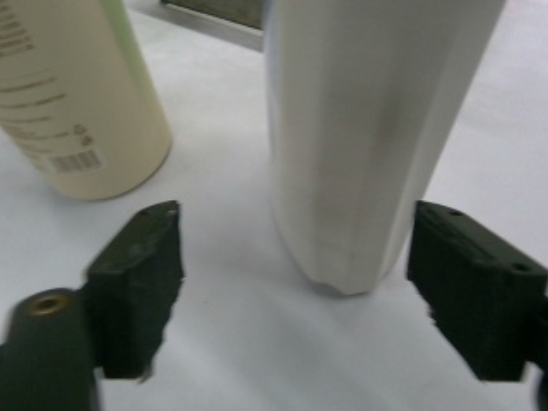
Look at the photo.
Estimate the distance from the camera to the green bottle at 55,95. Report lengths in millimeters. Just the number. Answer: 150
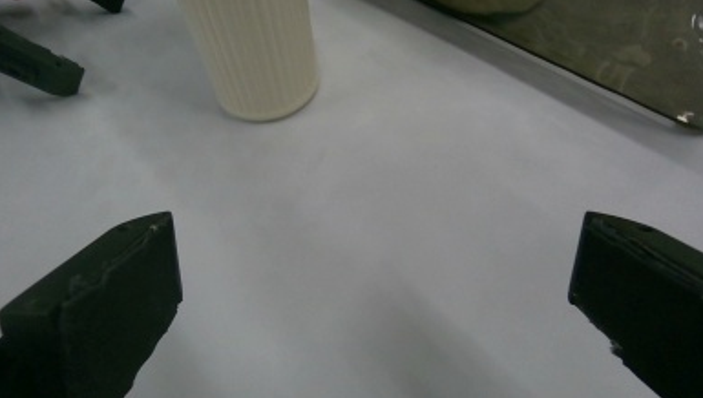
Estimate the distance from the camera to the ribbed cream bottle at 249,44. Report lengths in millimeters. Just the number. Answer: 168
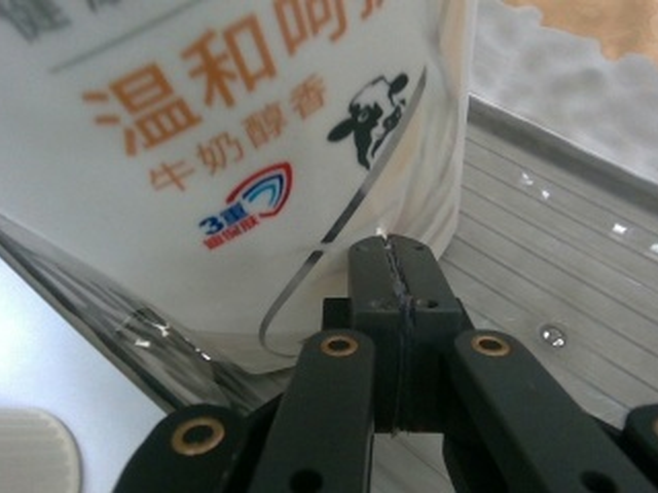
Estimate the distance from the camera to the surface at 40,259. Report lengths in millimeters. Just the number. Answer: 190
